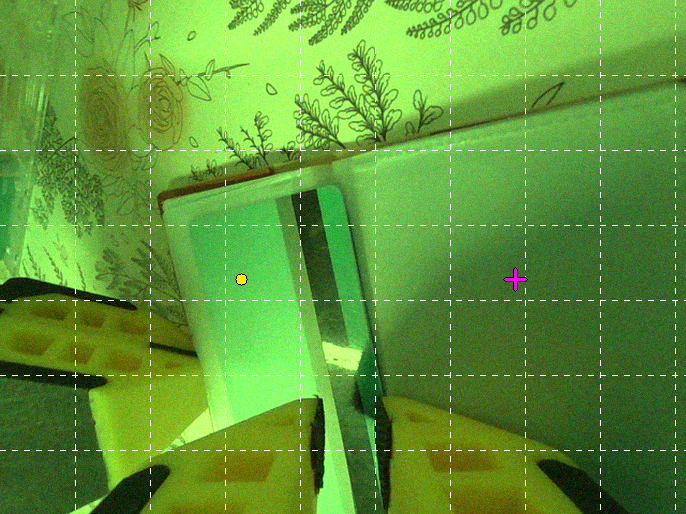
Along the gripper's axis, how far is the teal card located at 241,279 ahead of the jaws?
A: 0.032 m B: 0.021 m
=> A
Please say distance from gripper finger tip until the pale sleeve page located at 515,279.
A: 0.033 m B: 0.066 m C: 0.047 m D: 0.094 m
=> C
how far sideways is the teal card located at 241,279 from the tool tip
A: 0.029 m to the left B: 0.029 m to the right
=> A
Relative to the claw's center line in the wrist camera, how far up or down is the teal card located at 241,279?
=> 0.018 m up
